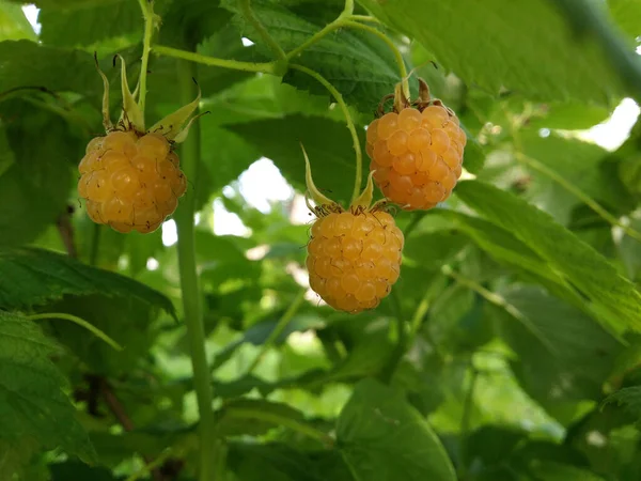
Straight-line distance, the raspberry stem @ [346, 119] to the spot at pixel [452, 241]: 10.8 centimetres.
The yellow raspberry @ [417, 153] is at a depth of 21.0 centimetres.
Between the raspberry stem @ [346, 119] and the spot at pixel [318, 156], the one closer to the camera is the raspberry stem @ [346, 119].
